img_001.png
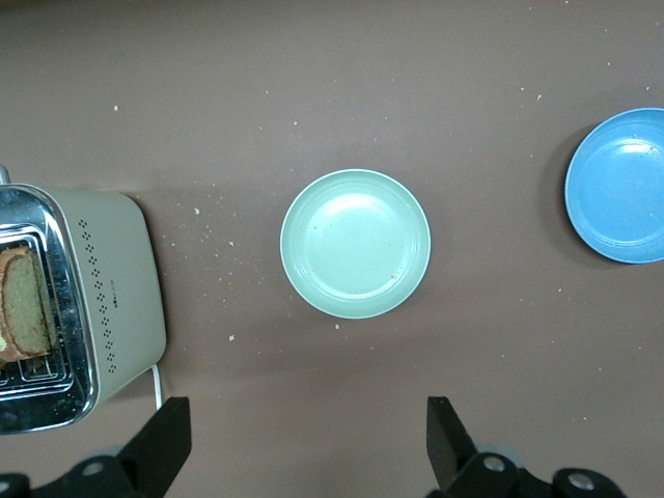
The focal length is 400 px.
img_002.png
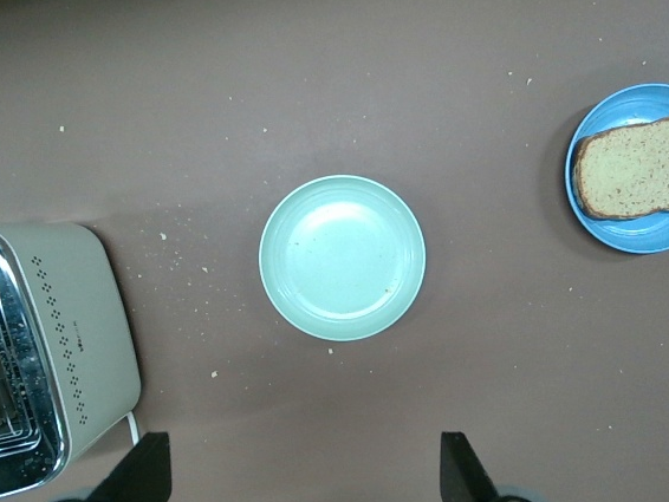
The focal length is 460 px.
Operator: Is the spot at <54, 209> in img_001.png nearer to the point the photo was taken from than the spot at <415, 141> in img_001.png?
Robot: yes
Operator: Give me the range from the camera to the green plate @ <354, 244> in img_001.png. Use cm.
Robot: ~54.3 cm
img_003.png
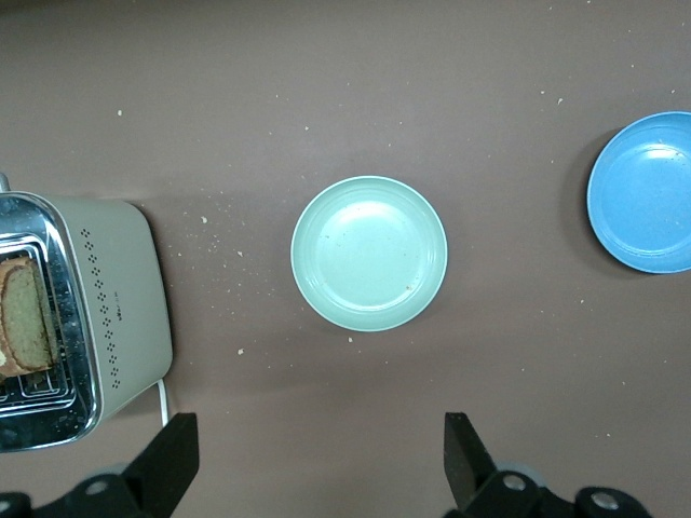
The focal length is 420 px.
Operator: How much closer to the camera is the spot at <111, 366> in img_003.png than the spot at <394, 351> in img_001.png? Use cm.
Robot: 14.4 cm
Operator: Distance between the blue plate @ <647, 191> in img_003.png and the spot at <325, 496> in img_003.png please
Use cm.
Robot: ~59.0 cm
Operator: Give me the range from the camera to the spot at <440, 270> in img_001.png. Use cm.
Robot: ~55.1 cm
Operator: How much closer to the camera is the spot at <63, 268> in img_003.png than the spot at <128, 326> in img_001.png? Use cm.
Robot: 8.0 cm
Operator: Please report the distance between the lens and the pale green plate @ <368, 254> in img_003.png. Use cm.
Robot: ~54.3 cm
